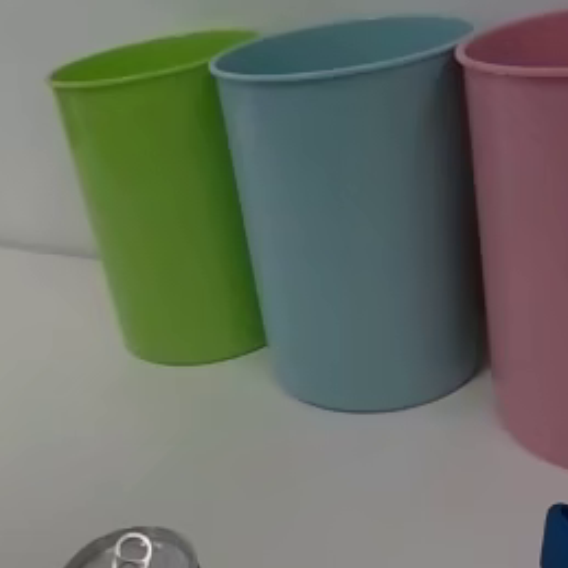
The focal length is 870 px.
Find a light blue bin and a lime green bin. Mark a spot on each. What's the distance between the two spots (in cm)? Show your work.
Light blue bin: pixel (354, 180), depth: about 48.4 cm
Lime green bin: pixel (150, 145), depth: about 57.8 cm
Difference in the image plane: about 12.7 cm
Depth difference = 57.8 - 48.4 = 9.4 cm
Distance = sqrt(difference in the image plane^2 + depth difference^2) = sqrt(12.7^2 + 9.4^2) = 15.8 cm
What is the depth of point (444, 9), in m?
0.581
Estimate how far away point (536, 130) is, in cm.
39.8
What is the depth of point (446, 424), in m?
0.527
